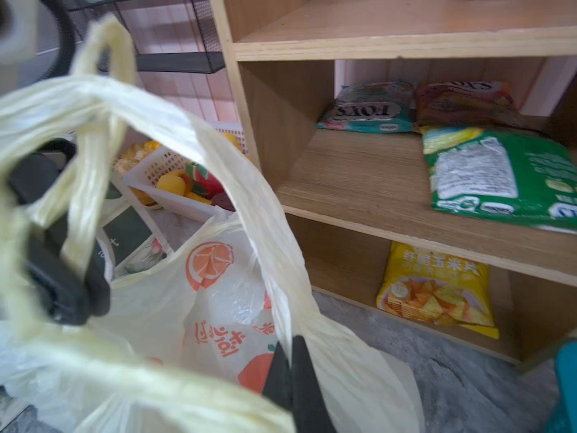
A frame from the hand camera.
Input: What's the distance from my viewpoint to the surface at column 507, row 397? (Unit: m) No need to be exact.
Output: 0.28 m
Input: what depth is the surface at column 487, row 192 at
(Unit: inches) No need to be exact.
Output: 8 in
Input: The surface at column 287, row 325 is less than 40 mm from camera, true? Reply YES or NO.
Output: NO
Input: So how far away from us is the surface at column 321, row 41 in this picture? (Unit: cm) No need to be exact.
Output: 15 cm
